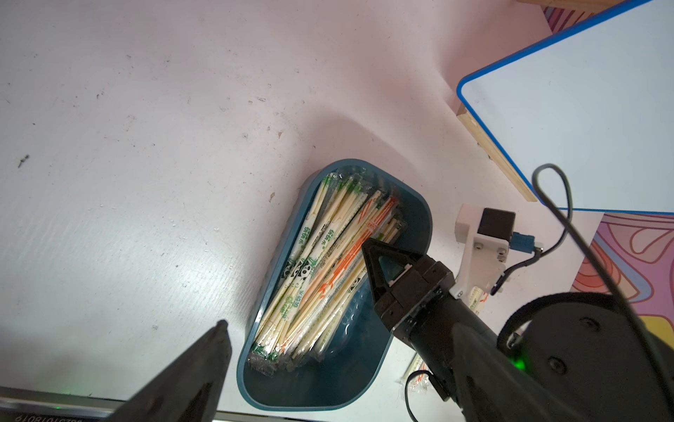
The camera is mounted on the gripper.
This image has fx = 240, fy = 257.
hand move to the shallow teal-blue plastic storage box at column 324, row 385: 1.6 centimetres left, 21.2 centimetres down, 9.7 centimetres forward
